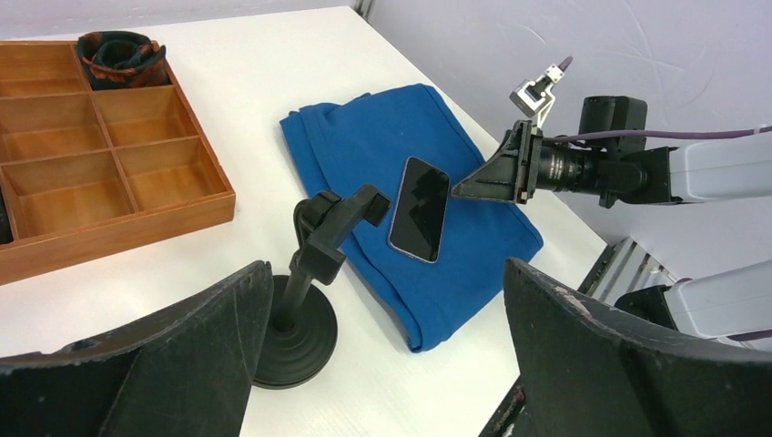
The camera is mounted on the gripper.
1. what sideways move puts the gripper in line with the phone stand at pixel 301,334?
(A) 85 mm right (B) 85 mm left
(B) 85 mm left
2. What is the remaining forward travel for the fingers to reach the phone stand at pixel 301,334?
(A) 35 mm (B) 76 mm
(B) 76 mm
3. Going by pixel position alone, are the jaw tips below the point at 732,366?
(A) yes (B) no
(B) no
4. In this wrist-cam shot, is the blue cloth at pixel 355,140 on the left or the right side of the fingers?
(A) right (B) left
(B) left
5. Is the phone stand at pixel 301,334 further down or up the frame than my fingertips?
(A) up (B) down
(B) down
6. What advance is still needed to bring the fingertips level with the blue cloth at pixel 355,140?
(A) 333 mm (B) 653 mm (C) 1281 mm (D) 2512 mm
(A) 333 mm
